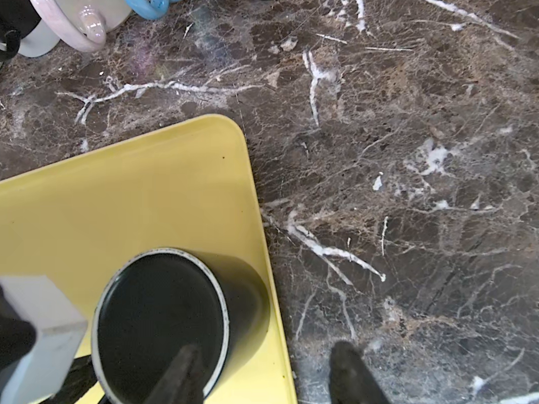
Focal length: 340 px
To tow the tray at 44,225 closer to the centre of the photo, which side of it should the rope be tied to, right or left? right
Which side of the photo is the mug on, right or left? left
